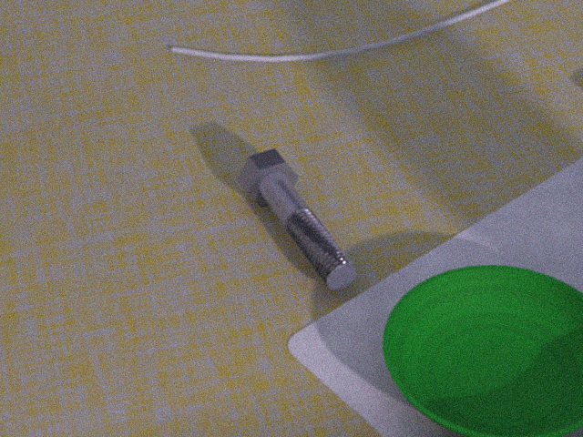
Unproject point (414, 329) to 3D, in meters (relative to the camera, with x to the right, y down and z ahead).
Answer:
(0.069, 0.061, 0.683)

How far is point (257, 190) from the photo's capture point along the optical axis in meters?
0.775

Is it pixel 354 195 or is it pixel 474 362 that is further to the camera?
pixel 354 195

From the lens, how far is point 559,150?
82.5 centimetres

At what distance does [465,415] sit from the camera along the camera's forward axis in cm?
64.9

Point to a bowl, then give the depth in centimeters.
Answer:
[490, 351], 68.3 centimeters

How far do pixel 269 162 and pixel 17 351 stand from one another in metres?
0.194

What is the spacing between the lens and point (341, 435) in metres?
0.647

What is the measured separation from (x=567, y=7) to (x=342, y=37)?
0.592 feet

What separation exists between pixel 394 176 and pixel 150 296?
18.6 centimetres

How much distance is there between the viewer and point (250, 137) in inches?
33.17

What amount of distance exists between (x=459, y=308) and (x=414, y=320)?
0.031 m

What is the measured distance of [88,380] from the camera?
2.229ft

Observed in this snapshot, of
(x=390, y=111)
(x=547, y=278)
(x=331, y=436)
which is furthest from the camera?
(x=390, y=111)

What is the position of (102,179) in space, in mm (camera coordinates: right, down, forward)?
(-125, -25, 811)

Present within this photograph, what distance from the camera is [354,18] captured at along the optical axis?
3.127ft

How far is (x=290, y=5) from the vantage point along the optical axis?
3.179 ft

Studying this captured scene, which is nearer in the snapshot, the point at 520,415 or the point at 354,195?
the point at 520,415
